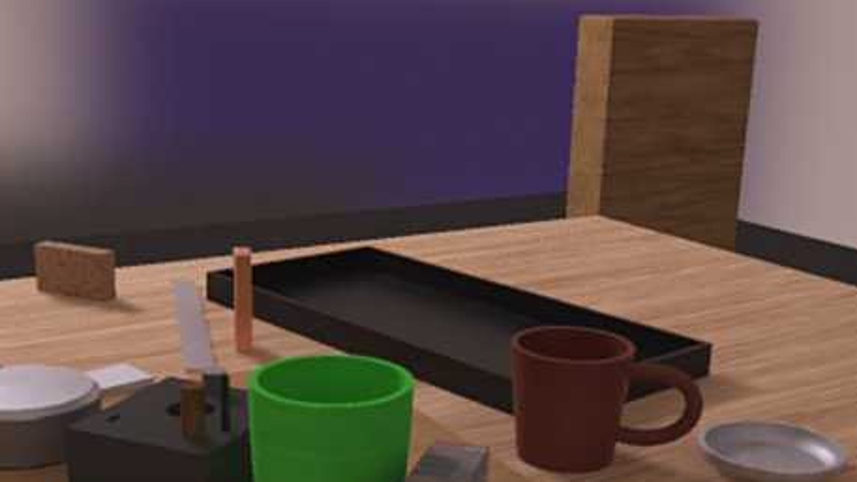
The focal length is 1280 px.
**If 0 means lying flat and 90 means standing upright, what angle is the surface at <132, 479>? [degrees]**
90 deg

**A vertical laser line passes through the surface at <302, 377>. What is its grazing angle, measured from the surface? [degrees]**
1 deg

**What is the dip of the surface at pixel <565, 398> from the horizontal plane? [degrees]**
84 deg

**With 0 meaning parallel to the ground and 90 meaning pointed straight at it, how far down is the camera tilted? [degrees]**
12 deg

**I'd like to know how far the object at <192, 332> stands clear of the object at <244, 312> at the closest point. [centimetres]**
2 centimetres

